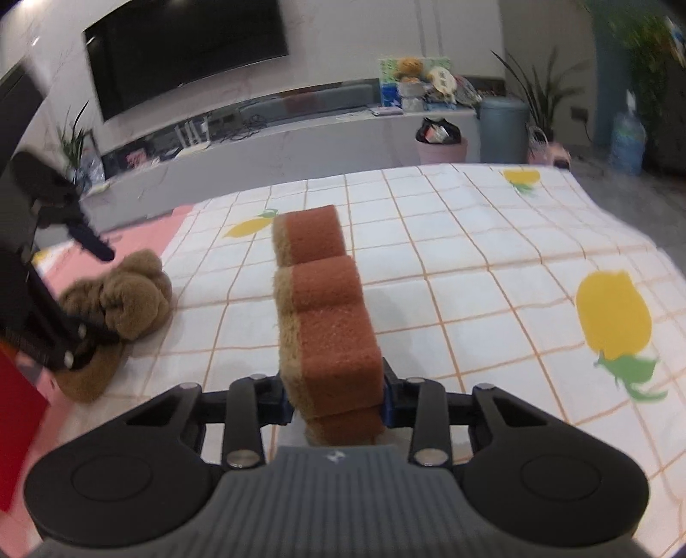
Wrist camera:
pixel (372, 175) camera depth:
38.8 cm.
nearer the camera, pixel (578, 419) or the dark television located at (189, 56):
Pixel (578, 419).
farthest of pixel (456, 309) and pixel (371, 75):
Pixel (371, 75).
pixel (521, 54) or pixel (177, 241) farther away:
Pixel (521, 54).
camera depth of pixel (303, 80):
143.7 cm.
